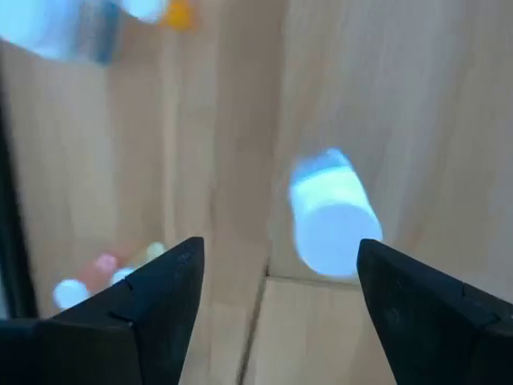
Q1. how far forward along the gripper's pointing direction is the white cap @ (72, 293) relative to the finger tips
A1. 14.0 cm.

Q2. How far is the white cap @ (72, 293) displaced vertically from the end effector's aim, in the end effector frame?
A2. 11.6 cm down.

Q3. If we only count the gripper's forward direction, how far is the bottle @ (64, 30) from the fingertips?
A3. 14.1 cm.

Q4. I'm trying to aim at the bottle @ (64, 30) — tell me the sideways and up/down shift.
A4. 12.8 cm to the left; 8.0 cm up.

